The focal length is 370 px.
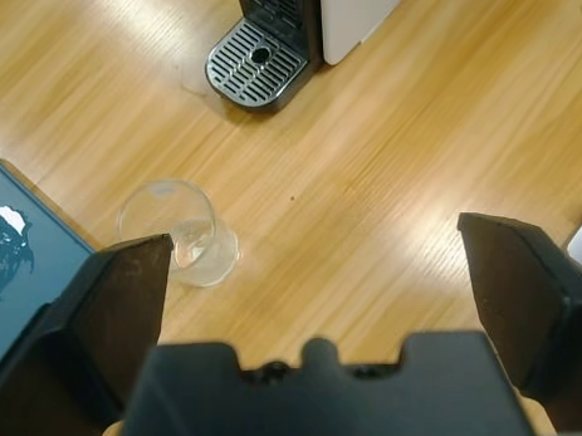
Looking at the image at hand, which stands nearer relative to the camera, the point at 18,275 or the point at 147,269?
the point at 147,269

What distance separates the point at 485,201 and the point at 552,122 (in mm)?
102

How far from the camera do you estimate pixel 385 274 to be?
0.32m

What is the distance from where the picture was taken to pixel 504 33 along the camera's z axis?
382 millimetres

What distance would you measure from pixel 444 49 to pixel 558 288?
0.37m

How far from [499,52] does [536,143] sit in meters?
0.10

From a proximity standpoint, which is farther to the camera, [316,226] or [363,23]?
[363,23]

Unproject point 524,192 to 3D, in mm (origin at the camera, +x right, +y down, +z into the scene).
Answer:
(212, -23, 331)

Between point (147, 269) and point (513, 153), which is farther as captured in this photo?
point (513, 153)

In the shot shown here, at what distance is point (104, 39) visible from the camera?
1.423 ft

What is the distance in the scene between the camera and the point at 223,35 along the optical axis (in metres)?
0.42

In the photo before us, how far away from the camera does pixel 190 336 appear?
1.077 ft

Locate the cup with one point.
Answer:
(180,236)

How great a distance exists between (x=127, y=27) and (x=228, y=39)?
130 mm

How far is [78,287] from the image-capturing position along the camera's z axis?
85mm

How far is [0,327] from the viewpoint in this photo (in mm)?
348

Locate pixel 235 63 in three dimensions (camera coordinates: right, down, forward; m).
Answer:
(-0.052, -0.145, 0.376)

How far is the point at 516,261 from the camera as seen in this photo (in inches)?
3.48
